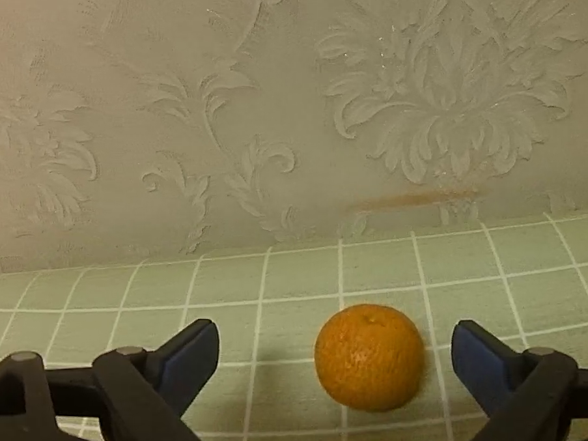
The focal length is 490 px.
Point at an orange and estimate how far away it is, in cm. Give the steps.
Pixel: (368, 354)
Opposite edges: (314, 357), (424, 357)
Apparent size = 424 − 314 = 110 px
Real size ≈ 3.8 cm
Distance from the camera = focal length × real size ÷ apparent size = 490 × 3.8 ÷ 110 = 16.9 cm
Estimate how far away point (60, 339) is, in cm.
21.6
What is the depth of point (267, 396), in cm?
17.9
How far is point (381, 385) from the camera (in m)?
0.155
